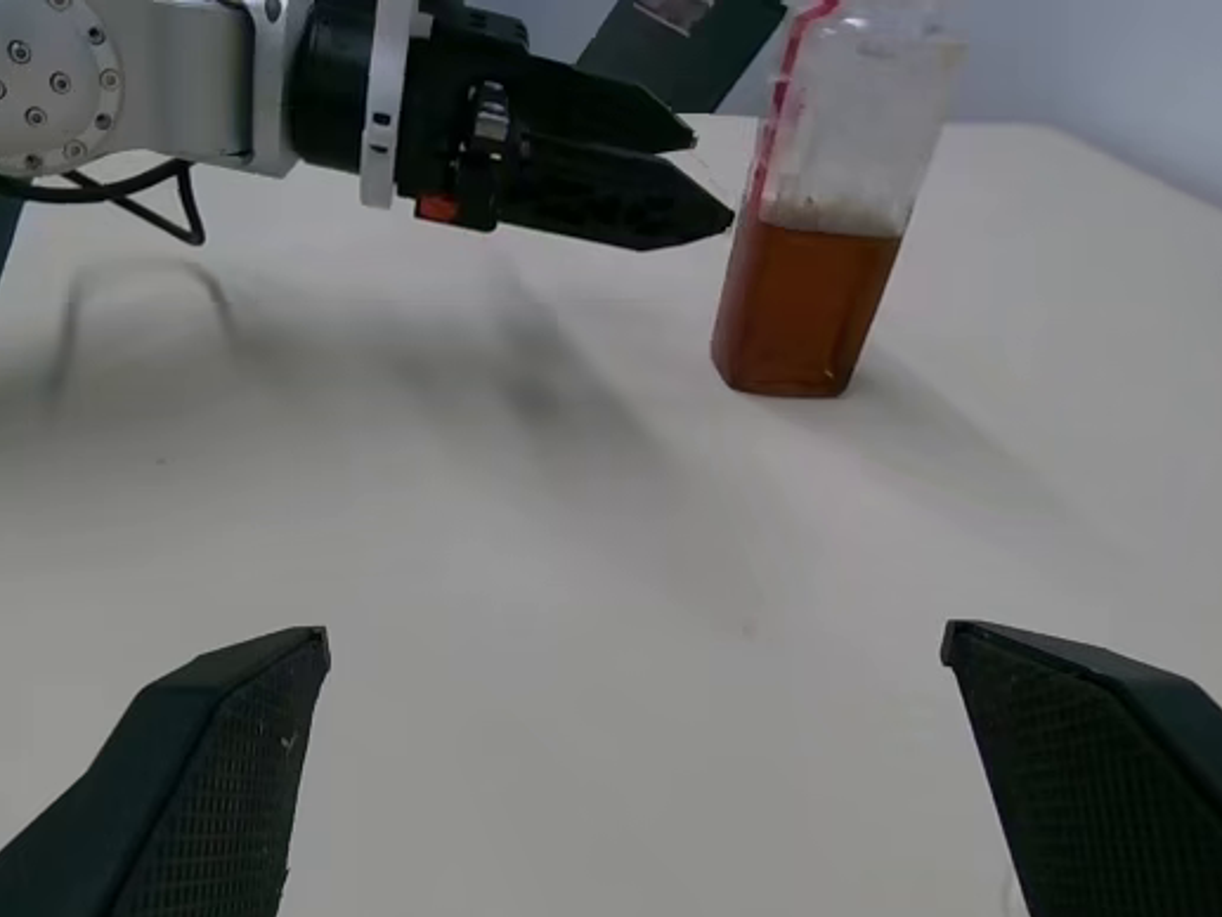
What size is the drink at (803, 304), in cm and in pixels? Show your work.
Real span ≈ 6.6 cm
Edge pixels: (783, 395), (820, 231)
Span in pixels = √((820 − 783)² + (395 − 231)²) = 168 px
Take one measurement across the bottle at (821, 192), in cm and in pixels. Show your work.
Real span ≈ 6.1 cm
Edge pixels: (752, 172), (908, 218)
Span in pixels = √((908 − 752)² + (218 − 172)²) = 163 px
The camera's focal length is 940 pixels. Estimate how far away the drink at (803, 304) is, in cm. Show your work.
Depth = focal length × real span ÷ span in pixels = 940 × 6.6 ÷ 168 = 36.9 cm
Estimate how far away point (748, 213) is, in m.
0.345
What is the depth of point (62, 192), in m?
0.353
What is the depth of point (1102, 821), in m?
0.075
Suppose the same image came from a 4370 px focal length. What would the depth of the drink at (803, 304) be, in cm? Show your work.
Depth = focal length × real span ÷ span in pixels = 4370 × 6.6 ÷ 168 = 171.7 cm
